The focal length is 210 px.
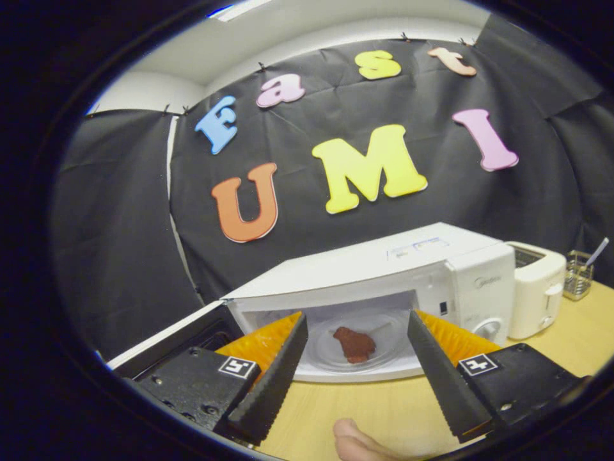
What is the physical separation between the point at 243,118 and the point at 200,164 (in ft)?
1.06

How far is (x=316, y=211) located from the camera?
716 mm

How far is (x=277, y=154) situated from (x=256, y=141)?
0.462ft

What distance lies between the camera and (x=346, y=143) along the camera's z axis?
0.68 m

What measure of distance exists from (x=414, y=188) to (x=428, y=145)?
0.20 m

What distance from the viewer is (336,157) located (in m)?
0.69

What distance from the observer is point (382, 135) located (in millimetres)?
627

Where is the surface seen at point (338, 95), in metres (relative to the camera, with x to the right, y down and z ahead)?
(0.095, -0.644, 0.678)

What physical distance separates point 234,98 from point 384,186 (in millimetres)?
956

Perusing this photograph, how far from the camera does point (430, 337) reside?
3.55 inches

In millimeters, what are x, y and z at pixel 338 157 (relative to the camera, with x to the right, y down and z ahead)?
(104, -298, 688)

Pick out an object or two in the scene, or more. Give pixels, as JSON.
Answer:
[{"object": "wire utensil holder", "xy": [579, 275]}, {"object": "white microwave", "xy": [385, 269]}, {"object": "white toaster", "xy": [535, 288]}]

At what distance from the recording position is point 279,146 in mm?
758

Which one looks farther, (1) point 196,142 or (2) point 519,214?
(1) point 196,142

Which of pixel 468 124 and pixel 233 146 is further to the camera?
pixel 233 146

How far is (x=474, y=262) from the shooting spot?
0.17m

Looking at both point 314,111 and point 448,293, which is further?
point 314,111

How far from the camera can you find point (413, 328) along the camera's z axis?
0.12 meters
